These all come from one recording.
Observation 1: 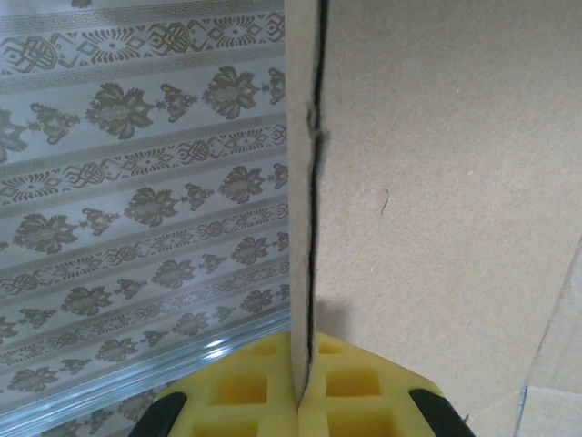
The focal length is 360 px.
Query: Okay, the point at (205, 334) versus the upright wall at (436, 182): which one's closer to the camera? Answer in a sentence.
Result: Between the point at (205, 334) and the upright wall at (436, 182), the one that comes first in depth is the upright wall at (436, 182).
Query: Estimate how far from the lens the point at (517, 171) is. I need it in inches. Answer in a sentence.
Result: Measured from the camera, the point at (517, 171) is 5.0 inches away.
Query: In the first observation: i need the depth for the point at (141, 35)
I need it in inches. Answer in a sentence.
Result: The distance between the lens and the point at (141, 35) is 14.8 inches.
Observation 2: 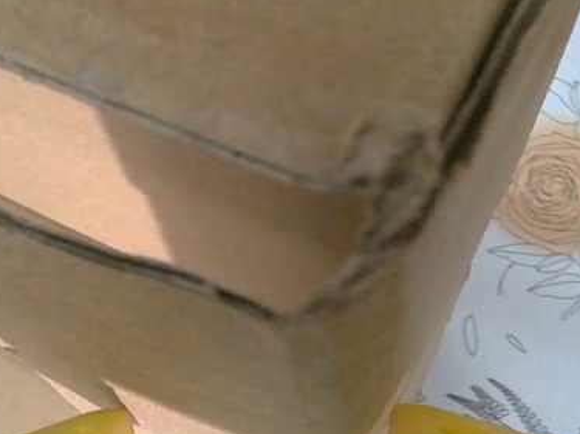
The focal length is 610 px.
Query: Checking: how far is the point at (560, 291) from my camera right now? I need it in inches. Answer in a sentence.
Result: The distance between the lens and the point at (560, 291) is 7.8 inches.
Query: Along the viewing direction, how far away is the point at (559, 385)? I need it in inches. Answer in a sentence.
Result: In camera coordinates, the point at (559, 385) has a depth of 7.5 inches.
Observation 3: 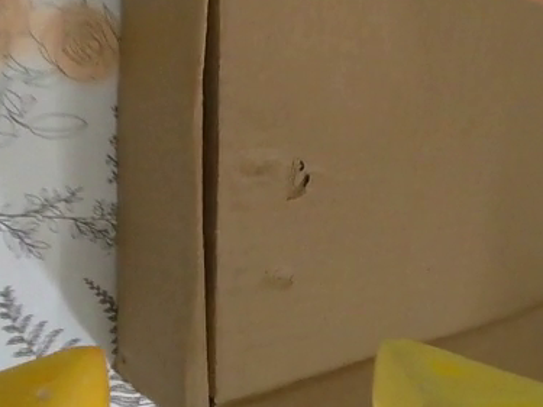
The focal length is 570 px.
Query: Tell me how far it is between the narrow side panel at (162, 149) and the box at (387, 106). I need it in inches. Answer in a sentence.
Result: The distance from the narrow side panel at (162, 149) to the box at (387, 106) is 3.5 inches.
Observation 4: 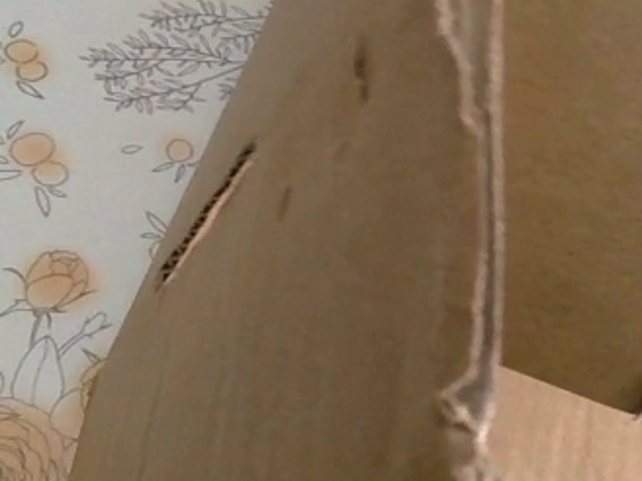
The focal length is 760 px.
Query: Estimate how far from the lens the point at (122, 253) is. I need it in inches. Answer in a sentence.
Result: The point at (122, 253) appears at a camera distance of 9.1 inches.
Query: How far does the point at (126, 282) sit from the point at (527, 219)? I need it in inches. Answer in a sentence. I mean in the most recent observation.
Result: From the point at (527, 219) to the point at (126, 282) it is 6.7 inches.
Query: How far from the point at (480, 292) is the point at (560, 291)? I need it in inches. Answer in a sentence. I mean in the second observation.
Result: The distance of the point at (560, 291) from the point at (480, 292) is about 1.0 inches.
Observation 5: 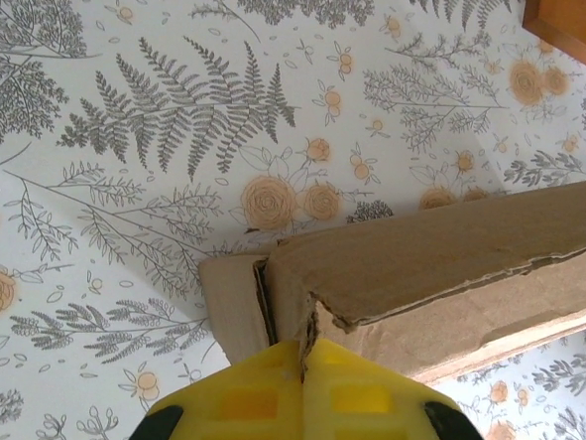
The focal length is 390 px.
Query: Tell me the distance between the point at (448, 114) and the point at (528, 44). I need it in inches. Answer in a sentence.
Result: Measured point to point, the point at (448, 114) and the point at (528, 44) are 5.4 inches apart.
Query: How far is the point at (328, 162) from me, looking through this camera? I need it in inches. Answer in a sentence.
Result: The picture puts the point at (328, 162) at a depth of 11.6 inches.
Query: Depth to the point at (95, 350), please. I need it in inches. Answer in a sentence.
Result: Looking through the camera, the point at (95, 350) is about 9.1 inches away.
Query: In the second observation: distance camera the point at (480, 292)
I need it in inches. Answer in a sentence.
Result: Relative to the camera, the point at (480, 292) sits at a depth of 7.9 inches.
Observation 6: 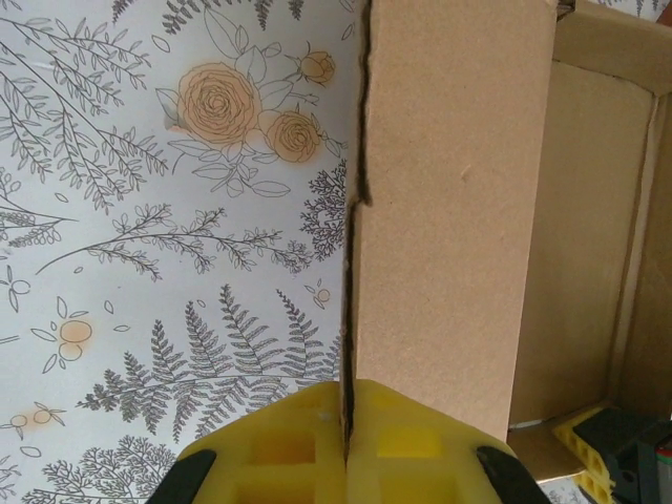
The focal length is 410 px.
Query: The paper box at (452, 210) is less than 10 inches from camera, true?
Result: Yes.
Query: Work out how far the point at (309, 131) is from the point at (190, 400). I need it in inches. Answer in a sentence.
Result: The actual distance between the point at (309, 131) and the point at (190, 400) is close to 6.2 inches.
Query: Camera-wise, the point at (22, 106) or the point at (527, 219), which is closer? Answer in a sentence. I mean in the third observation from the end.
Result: Looking at the point at (22, 106) and the point at (527, 219), what sits nearer the lens is the point at (527, 219).
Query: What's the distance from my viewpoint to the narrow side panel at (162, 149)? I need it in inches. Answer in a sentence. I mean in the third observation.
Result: The narrow side panel at (162, 149) lies at roughly 7.0 inches from the camera.
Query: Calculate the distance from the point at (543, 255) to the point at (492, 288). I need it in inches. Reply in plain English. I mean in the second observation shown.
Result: Straight-line distance, the point at (543, 255) to the point at (492, 288): 0.8 inches.
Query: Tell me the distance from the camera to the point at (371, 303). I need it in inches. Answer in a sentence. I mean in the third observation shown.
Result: The distance from the camera to the point at (371, 303) is 8.5 inches.
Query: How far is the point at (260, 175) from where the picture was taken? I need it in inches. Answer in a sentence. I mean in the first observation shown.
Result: The distance between the lens and the point at (260, 175) is 21.5 inches.
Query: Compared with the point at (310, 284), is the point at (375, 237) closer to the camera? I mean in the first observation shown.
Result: No.
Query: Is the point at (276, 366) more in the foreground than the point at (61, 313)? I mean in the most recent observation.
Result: No.
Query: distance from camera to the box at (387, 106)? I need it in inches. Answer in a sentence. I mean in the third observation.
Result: The box at (387, 106) lies at roughly 8.5 inches from the camera.
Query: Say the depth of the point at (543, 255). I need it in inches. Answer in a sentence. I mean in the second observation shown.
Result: The point at (543, 255) appears at a camera distance of 7.9 inches.
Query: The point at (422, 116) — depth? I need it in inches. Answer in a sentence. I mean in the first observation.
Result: The point at (422, 116) has a depth from the camera of 4.0 inches.
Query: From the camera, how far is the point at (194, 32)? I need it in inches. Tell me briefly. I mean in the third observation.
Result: The point at (194, 32) is at a depth of 6.4 inches.
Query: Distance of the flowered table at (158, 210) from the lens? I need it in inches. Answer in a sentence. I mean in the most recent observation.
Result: The estimated depth of the flowered table at (158, 210) from the camera is 7.8 inches.
